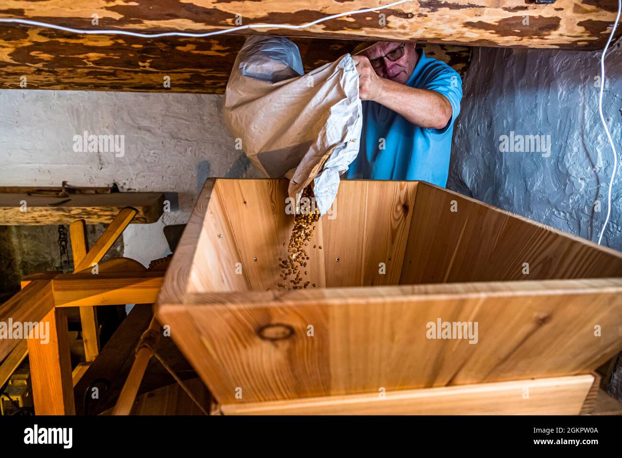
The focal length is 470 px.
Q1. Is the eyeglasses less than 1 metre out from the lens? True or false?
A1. False.

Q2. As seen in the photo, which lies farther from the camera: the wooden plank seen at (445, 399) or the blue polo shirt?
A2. The blue polo shirt.

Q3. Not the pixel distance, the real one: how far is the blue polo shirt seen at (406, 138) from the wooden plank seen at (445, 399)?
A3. 1.16 metres.

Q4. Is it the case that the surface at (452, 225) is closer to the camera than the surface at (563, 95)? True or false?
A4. True.

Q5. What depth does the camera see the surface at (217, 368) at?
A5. 0.76 metres.

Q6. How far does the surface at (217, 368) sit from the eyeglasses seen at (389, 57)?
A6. 1.36 metres.

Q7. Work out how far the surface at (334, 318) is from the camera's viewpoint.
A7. 0.72 metres.

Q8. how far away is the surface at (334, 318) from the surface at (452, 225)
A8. 0.63 metres.

